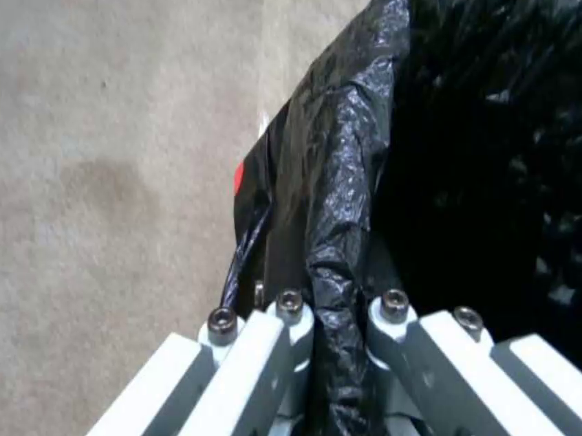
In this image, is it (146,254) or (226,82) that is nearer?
(146,254)

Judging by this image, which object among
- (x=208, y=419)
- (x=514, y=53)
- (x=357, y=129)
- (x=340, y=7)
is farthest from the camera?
(x=340, y=7)

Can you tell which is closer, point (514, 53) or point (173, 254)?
point (514, 53)

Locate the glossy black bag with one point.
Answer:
[345, 183]

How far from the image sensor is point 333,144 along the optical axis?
110mm

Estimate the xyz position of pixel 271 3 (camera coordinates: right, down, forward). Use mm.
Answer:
(-32, -263, 552)

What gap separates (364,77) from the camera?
120 millimetres

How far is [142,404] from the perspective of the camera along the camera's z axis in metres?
0.068

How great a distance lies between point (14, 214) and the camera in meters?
0.354

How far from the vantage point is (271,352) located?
7.7 cm

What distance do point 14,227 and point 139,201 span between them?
0.124 m

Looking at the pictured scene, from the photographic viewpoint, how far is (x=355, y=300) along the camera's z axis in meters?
0.099

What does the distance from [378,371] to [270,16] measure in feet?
1.738

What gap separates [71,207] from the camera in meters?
0.372

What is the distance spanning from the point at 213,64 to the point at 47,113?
21.2cm

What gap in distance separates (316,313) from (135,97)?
0.423m

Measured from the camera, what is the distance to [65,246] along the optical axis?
35.7 cm

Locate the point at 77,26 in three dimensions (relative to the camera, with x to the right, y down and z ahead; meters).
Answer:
(-0.287, -0.193, 0.450)
